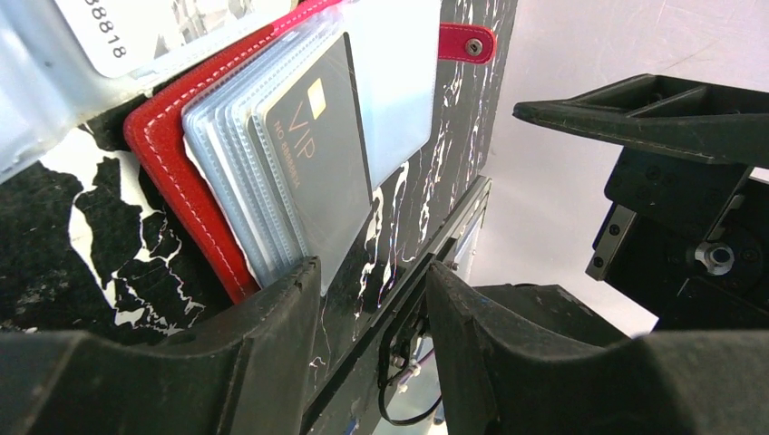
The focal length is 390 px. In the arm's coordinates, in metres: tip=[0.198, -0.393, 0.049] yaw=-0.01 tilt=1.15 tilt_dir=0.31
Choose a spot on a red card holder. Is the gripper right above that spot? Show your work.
Red card holder: at (153, 130)
Spot straight below the gripper: (323, 252)
Offset right in the image ≈ -0.048 m
Offset up in the image ≈ 0.067 m
Image right, in the arm's axes = (cos(yaw), sin(yaw)) = (cos(-0.01), sin(-0.01)) = (1.000, -0.010)
Image up, in the arm's axes = (-sin(yaw), cos(yaw)) = (0.010, 1.000)
Move = offset right × image right + offset up × image up = -0.048 × (1.000, -0.010) + 0.067 × (0.010, 1.000) = (-0.047, 0.067) m
Goal = tip + move = (0.198, -0.393) + (-0.047, 0.067) = (0.151, -0.326) m
Distance to move = √((-0.047)² + 0.067²) = 0.082 m
Lined up (within 0.02 m)? 0.082 ≥ 0.02, so no
